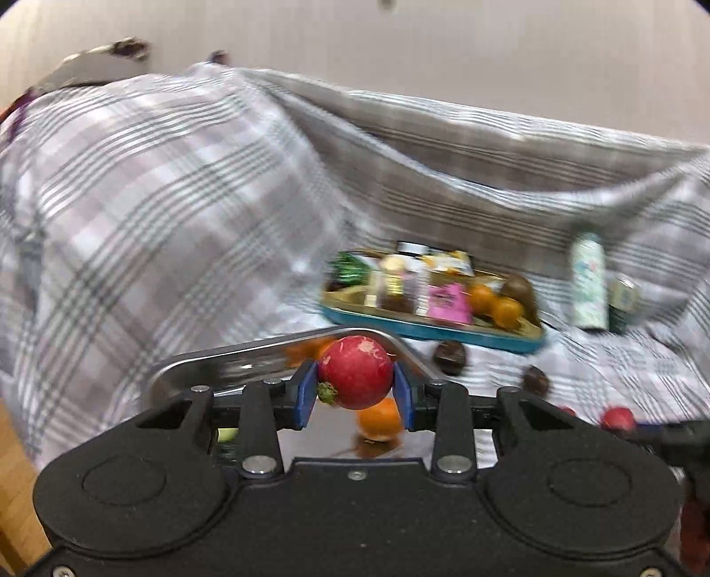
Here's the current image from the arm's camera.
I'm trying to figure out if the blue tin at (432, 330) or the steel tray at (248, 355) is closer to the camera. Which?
The steel tray.

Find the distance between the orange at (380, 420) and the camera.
233 mm.

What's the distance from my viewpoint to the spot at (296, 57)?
518 mm.

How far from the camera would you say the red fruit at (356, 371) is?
134 mm.

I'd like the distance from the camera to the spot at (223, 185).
359 mm.

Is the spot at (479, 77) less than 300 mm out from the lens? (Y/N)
N.

